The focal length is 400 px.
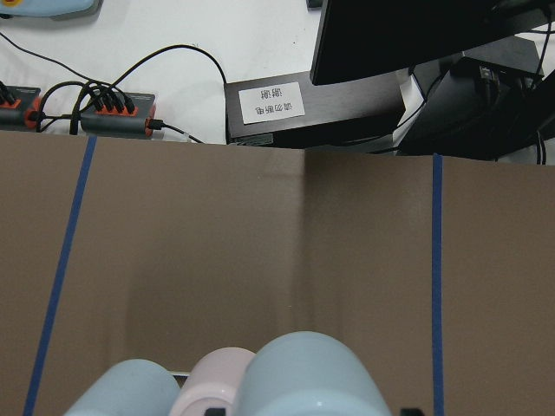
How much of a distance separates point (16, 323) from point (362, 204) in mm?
390

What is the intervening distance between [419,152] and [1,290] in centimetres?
52.8

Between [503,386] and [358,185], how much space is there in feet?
0.81

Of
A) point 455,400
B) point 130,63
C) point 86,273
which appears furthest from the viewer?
point 130,63

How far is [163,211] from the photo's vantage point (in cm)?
44.8

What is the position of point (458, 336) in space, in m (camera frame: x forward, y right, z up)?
(0.406, 0.182, -0.132)

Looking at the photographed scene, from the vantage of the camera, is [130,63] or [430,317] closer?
[430,317]

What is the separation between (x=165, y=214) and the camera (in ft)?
1.47

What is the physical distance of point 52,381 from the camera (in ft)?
1.32

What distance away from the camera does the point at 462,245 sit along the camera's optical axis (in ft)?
1.42

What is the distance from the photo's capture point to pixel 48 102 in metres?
0.61

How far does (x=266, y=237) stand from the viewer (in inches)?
17.26

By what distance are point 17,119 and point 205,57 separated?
0.28m

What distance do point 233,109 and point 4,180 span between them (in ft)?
0.92

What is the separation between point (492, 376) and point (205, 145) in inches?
15.32

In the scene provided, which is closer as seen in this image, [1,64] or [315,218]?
[315,218]

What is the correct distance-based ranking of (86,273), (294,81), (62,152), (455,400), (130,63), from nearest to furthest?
(455,400)
(86,273)
(62,152)
(294,81)
(130,63)

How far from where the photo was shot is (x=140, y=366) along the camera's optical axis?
312 millimetres

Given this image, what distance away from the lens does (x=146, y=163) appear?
0.46m

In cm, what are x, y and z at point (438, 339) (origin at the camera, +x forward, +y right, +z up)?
(40.6, 16.2, -13.4)

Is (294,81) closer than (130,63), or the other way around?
(294,81)

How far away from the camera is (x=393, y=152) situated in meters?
0.57

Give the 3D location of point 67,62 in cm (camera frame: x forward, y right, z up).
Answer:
(62.7, -33.1, 22.6)
